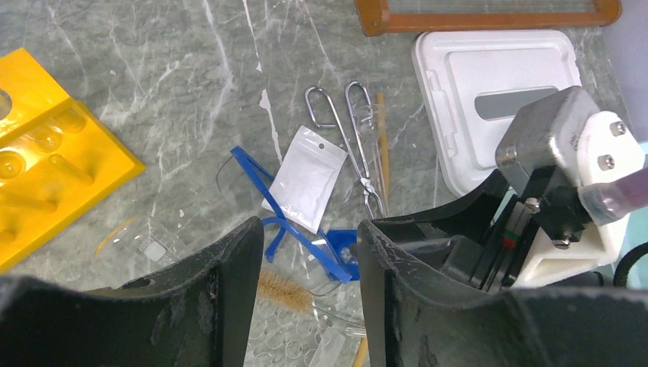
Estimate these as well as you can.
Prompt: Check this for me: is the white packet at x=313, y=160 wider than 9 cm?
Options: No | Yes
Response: No

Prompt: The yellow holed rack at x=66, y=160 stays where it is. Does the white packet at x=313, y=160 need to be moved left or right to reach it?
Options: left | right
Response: left

